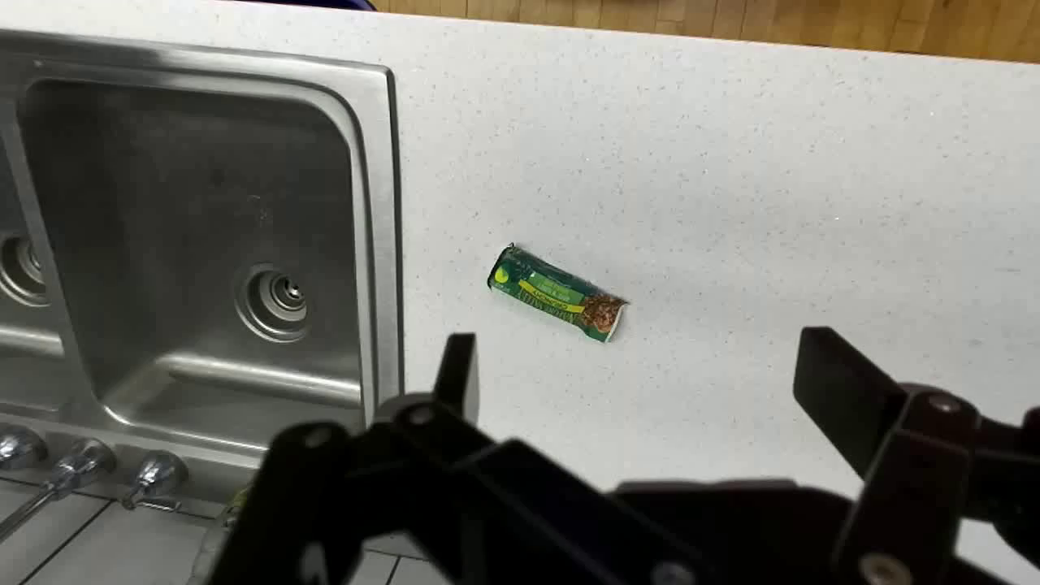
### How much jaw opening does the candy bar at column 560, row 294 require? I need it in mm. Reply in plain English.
Width-wise, the candy bar at column 560, row 294 comes in at 43 mm.

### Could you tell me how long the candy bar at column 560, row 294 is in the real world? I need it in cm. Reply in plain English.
The length of the candy bar at column 560, row 294 is about 13.0 cm.

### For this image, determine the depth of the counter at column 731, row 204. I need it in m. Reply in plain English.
The range from the camera to the counter at column 731, row 204 is 0.517 m.

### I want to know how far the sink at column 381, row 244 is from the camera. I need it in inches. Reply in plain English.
Seen from the camera, the sink at column 381, row 244 lies at a depth of 22.9 in.

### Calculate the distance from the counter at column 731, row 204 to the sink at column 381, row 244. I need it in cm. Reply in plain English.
The vector from the counter at column 731, row 204 to the sink at column 381, row 244 has a length of 32.9 cm.

